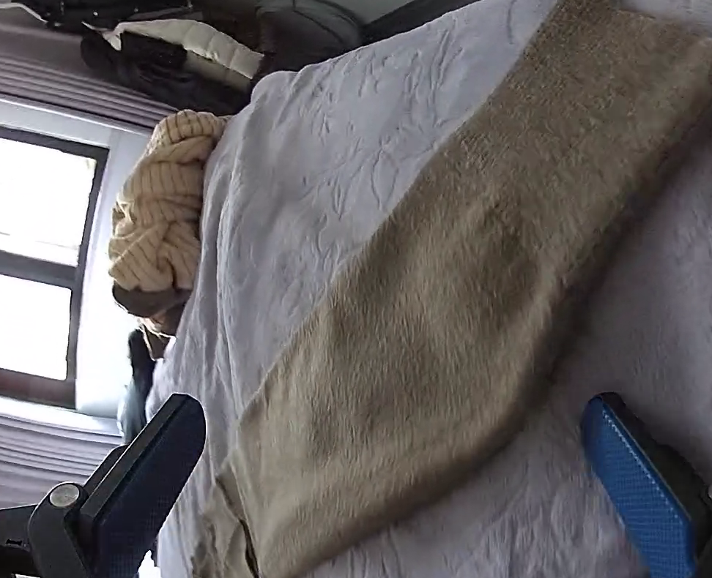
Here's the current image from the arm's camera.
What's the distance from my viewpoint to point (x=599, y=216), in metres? 0.097
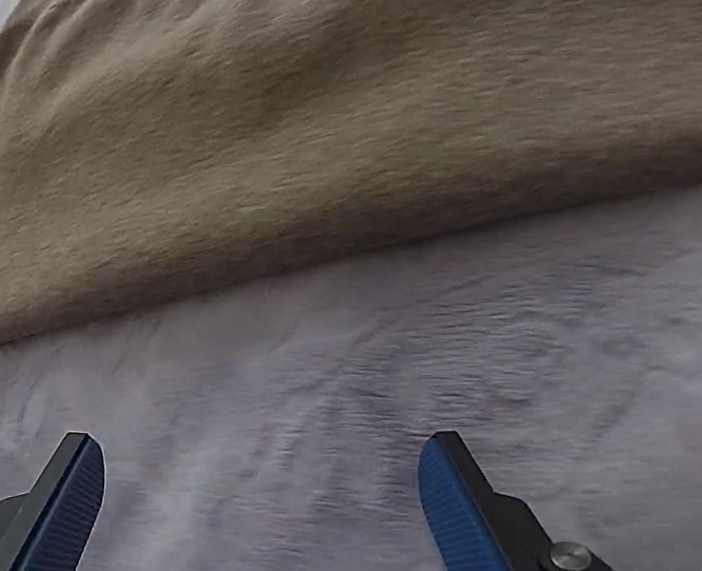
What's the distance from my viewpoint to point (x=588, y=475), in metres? 0.104
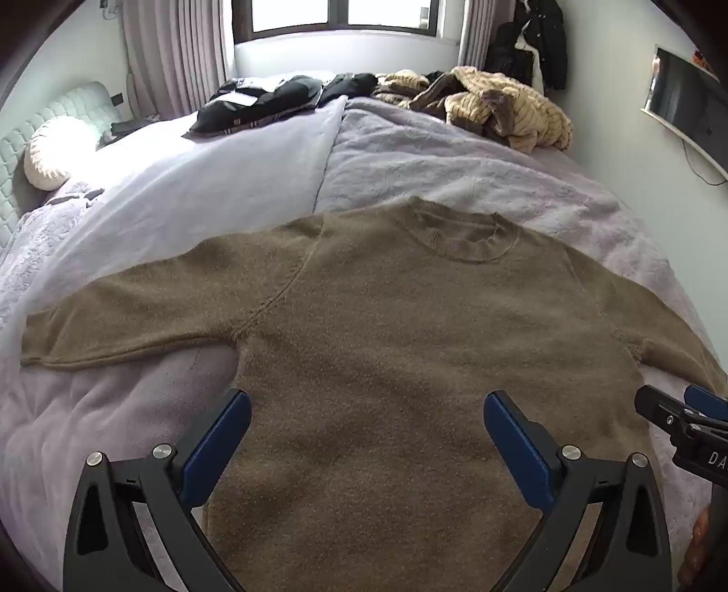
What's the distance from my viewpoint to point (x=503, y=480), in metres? 0.155
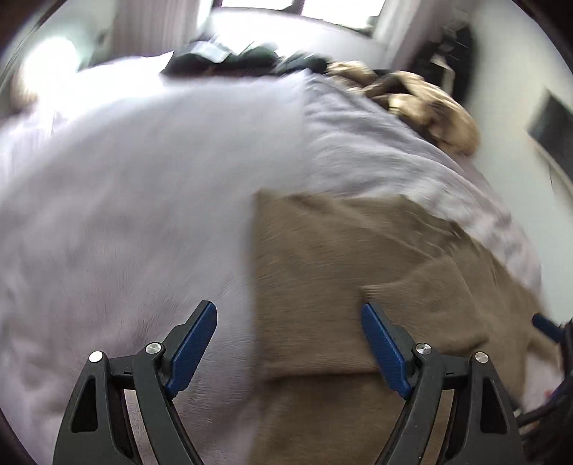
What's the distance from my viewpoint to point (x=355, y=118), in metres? 0.411
